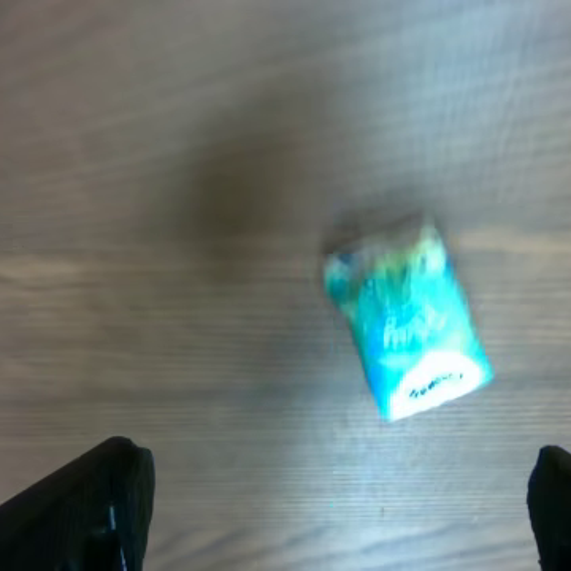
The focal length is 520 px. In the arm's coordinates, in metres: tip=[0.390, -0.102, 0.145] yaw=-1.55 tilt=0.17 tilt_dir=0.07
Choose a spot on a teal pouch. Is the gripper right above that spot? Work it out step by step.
Teal pouch: at (394, 291)
Where the gripper would land: (335, 278)
Offset right in the image ≈ 0.024 m
Offset up in the image ≈ 0.001 m
Image right, in the arm's axes = (cos(yaw), sin(yaw)) = (cos(-1.55), sin(-1.55)) = (0.021, -1.000)
Image up, in the arm's axes = (-sin(yaw), cos(yaw)) = (1.000, 0.021)
Move = offset right · image right + offset up · image up = 0.024 · (0.021, -1.000) + 0.001 · (1.000, 0.021) = (0.002, -0.024) m
Goal = tip + move = (0.390, -0.102) + (0.002, -0.024) = (0.392, -0.126) m
Distance to move = √(0.002² + (-0.024)²) = 0.024 m
Lined up (within 0.02 m)? 0.024 ≥ 0.02, so no
